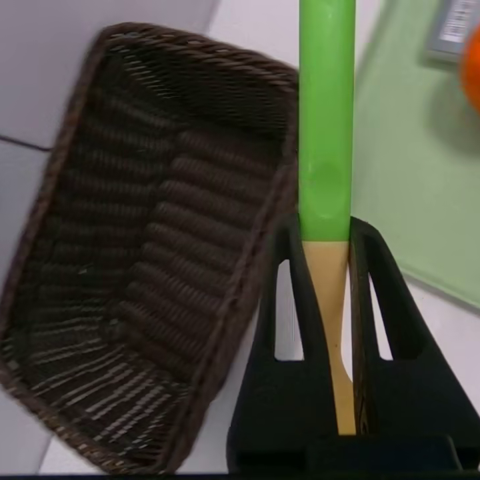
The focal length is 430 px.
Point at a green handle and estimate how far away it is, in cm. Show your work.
Location: (325, 147)
Edge pixels: (299, 120), (352, 121)
Apparent span = √((352 - 299)² + (121 - 120)²) = 53 px
True span ≈ 1.3 cm
Distance from the camera = focal length × true span / apparent span = 430 × 1.3 / 53 = 10.5 cm
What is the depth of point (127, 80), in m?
0.341
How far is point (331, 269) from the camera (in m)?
0.116
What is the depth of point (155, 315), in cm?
40.0
